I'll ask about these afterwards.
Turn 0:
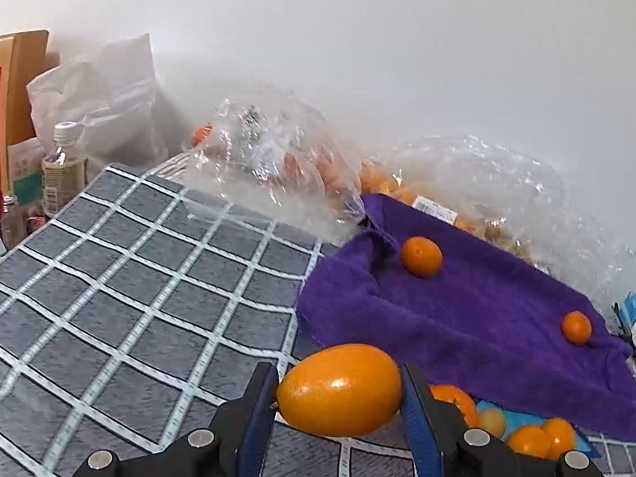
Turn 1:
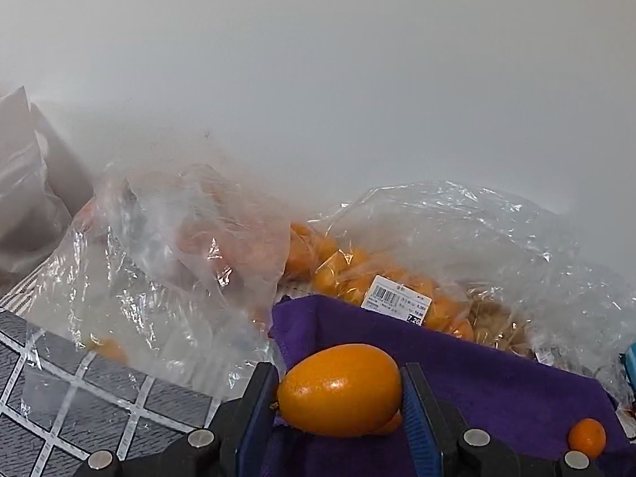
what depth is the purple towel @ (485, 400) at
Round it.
roughly 27 cm
